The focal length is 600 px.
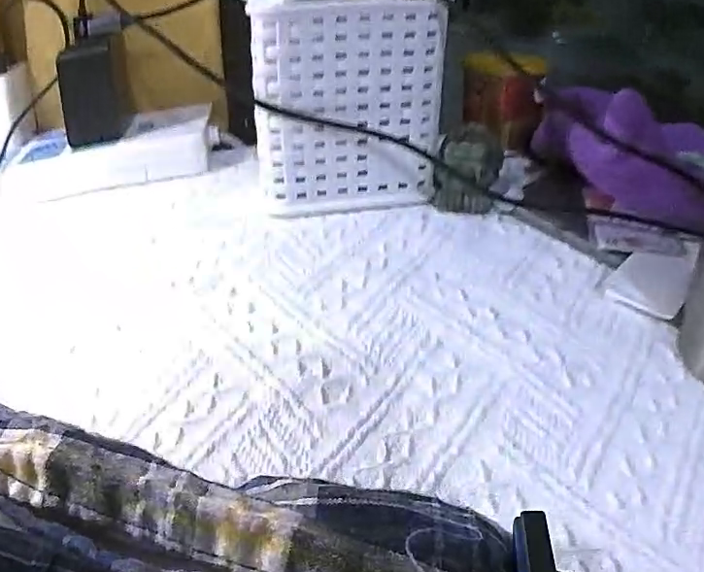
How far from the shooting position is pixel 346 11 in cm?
26.0

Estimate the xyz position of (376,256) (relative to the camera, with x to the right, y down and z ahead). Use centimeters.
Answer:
(1.1, -1.4, 28.5)

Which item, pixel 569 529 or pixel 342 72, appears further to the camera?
pixel 342 72

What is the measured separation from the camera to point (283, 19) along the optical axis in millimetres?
261

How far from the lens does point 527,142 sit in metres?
0.353

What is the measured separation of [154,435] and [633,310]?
20.6cm

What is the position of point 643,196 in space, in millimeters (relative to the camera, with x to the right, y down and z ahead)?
(140, -48, 267)

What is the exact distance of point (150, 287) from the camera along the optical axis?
276mm

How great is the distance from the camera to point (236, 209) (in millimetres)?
333

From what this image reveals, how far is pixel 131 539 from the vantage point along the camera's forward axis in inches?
3.22

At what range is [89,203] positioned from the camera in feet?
1.160

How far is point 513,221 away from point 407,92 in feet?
0.289

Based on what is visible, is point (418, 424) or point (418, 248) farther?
point (418, 248)

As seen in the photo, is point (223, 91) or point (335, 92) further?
point (223, 91)

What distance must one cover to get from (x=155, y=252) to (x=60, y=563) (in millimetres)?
212

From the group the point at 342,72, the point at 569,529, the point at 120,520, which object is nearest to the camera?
the point at 120,520

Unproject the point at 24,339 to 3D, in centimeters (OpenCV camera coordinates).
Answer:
(-15.5, 1.8, 25.0)

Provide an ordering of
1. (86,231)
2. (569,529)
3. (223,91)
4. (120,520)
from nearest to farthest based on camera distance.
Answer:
(120,520), (569,529), (86,231), (223,91)

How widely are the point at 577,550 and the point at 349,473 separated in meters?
0.075

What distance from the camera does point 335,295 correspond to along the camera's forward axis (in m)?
0.263

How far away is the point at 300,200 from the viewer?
12.39 inches

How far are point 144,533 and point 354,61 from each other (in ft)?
0.795

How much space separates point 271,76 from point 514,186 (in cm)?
14.2
